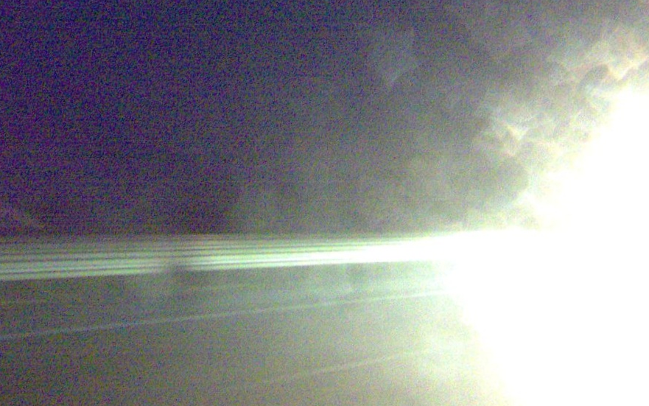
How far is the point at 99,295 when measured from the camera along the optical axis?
43.4ft

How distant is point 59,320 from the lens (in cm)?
979

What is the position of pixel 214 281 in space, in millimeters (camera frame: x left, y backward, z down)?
(2357, -15466, 1613)

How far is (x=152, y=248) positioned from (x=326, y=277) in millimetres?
5025

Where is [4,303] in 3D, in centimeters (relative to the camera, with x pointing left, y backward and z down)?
(539, -1182, 164)

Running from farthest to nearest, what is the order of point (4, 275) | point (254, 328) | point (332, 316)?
point (4, 275)
point (332, 316)
point (254, 328)

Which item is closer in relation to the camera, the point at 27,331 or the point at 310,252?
the point at 27,331

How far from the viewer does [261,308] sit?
11787 mm

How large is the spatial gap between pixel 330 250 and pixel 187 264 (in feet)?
14.0

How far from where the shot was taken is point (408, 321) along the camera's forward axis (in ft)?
34.8

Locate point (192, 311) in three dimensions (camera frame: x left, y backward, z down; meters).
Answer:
(2.00, -10.91, 1.58)

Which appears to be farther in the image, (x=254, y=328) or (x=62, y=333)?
(x=254, y=328)

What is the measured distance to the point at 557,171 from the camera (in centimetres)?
295

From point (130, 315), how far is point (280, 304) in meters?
2.60

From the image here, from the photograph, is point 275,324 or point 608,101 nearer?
point 608,101

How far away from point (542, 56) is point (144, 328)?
7.74 m

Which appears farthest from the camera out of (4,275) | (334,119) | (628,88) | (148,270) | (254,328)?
(148,270)

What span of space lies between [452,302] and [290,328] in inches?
167

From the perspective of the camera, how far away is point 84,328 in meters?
9.20

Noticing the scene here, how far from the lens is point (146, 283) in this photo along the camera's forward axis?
1535cm

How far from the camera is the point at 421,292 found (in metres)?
14.7

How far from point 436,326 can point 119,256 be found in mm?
6352

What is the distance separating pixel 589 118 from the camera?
2511mm
